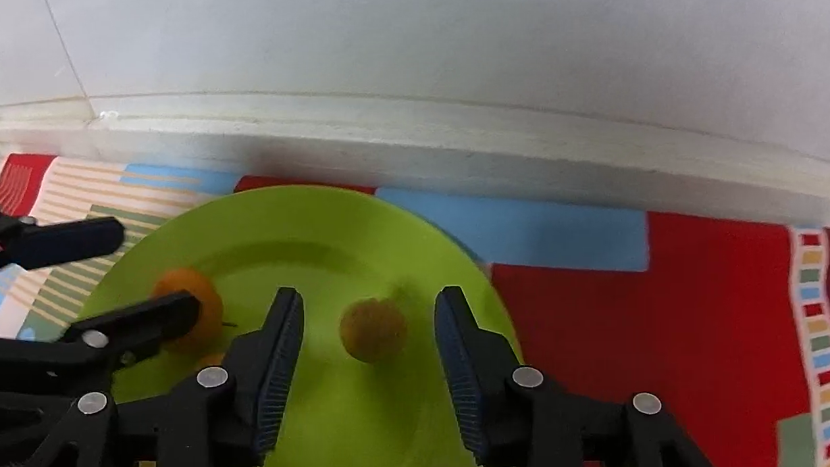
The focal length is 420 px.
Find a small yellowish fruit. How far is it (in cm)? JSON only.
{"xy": [372, 330], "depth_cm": 16.0}
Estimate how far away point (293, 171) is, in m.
0.248
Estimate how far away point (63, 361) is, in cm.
8.3
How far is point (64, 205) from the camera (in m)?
0.265
